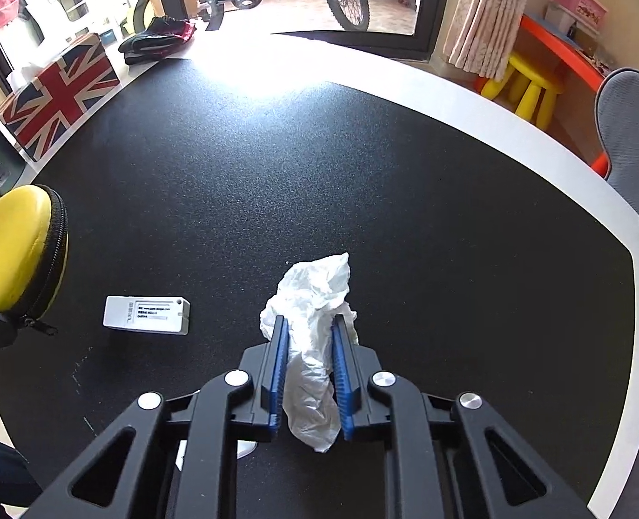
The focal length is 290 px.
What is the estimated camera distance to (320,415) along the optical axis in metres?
0.108

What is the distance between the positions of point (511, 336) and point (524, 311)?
0.80 inches

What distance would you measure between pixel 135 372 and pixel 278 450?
0.296 feet

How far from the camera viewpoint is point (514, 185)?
0.188 metres

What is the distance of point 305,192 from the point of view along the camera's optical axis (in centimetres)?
18.0

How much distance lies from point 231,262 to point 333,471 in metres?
0.127

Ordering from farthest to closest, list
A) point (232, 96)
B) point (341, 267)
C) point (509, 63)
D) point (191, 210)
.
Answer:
1. point (509, 63)
2. point (232, 96)
3. point (191, 210)
4. point (341, 267)

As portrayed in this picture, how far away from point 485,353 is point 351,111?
0.672 feet

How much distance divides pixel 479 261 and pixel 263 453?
164mm

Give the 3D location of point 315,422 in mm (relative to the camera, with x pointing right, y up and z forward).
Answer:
(-1, -69, 108)

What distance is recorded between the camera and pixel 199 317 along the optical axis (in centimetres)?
14.5

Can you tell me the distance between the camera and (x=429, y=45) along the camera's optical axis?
966 millimetres

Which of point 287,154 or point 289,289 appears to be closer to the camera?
point 289,289

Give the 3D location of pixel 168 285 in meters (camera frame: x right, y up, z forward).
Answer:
(-0.089, -0.016, 0.152)

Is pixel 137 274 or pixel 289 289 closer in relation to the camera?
pixel 289 289

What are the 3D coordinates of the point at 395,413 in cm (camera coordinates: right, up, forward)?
(2.0, -4.0, 6.5)

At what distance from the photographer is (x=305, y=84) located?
0.236 metres

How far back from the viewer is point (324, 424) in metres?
0.108

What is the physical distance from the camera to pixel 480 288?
153 millimetres

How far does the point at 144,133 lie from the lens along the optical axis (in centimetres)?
21.3

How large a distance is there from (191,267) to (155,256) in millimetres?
29

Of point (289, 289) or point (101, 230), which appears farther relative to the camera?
point (101, 230)

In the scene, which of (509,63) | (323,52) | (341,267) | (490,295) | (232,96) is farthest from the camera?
(509,63)
